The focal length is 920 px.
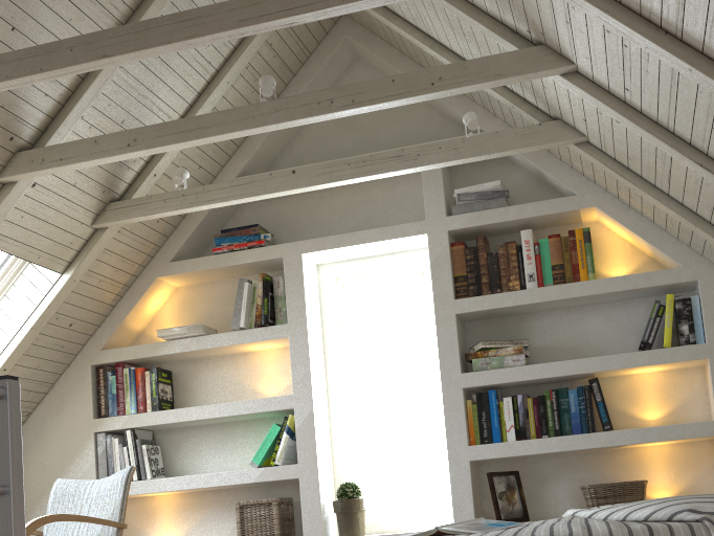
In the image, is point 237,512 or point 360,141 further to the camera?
point 360,141

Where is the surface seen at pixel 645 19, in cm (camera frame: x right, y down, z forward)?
(72, -61, 237)

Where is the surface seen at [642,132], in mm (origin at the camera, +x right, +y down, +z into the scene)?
(897, -422, 2942)

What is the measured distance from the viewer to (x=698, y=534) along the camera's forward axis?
1871 millimetres

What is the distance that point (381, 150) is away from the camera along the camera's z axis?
4593 mm

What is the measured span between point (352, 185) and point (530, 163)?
2.94 feet

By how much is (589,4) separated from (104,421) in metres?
3.08

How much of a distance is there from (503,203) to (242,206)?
1360 mm

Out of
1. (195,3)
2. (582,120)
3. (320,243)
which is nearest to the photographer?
(582,120)

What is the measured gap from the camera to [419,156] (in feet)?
12.2

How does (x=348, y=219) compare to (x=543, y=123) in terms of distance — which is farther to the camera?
(x=348, y=219)

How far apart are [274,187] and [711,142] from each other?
1.79 metres

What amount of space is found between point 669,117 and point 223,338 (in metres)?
2.36

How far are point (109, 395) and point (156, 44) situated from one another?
7.48 ft

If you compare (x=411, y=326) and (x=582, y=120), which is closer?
(x=582, y=120)

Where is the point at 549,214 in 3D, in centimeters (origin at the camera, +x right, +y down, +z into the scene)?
(84, -23, 406)

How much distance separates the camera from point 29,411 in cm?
458

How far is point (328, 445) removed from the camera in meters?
4.28

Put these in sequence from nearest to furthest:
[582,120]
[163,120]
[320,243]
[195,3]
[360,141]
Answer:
[582,120], [195,3], [163,120], [320,243], [360,141]

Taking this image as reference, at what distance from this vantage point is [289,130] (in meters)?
4.68

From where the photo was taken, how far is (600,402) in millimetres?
3827

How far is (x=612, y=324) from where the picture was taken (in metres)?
4.06

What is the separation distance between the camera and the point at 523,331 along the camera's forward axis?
4.17 meters
